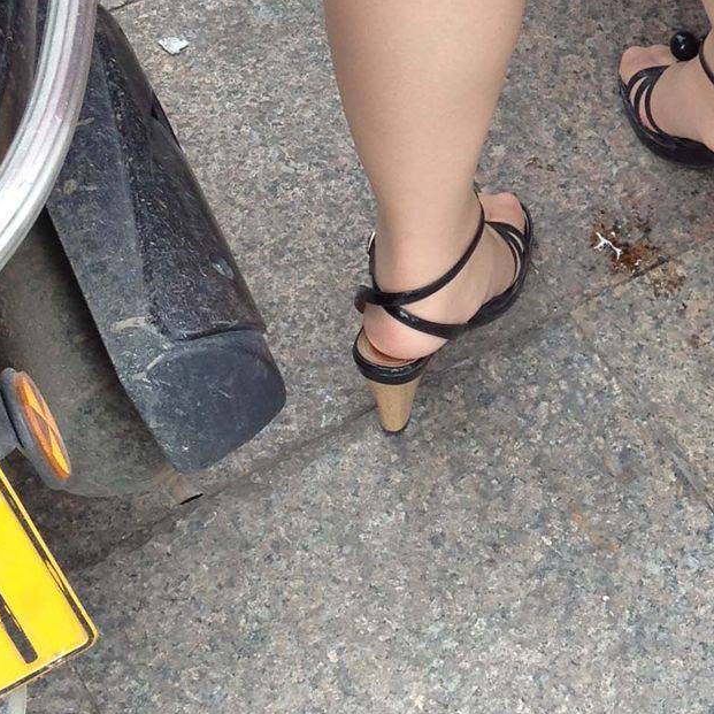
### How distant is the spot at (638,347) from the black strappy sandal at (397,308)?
Best guess: 0.21 meters.

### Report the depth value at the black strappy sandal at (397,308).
It's roughly 1.78 meters from the lens.

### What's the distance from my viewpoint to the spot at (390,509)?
The depth is 1.80 meters.

